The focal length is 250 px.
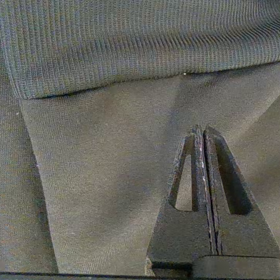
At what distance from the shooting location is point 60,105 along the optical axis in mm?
127

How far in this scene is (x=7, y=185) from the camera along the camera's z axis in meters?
0.14

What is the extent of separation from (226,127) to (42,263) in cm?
13.0

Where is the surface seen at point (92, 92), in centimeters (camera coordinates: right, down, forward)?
(-2.3, -2.4, 13.0)

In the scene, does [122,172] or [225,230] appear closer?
[225,230]

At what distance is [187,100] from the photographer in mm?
140

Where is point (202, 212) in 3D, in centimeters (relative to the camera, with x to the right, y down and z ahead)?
(2.1, 2.4, 8.0)

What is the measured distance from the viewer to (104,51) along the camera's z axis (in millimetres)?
122

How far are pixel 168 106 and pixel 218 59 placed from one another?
0.122 ft

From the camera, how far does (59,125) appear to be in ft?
0.42

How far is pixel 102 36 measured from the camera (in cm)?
12.2

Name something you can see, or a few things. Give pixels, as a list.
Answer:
- ribbed band (163, 42)

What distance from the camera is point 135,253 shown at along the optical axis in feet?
0.49

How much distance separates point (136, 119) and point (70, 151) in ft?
0.12

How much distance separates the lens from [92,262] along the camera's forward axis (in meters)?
0.15

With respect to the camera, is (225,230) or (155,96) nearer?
(225,230)

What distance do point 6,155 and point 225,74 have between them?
0.408 ft
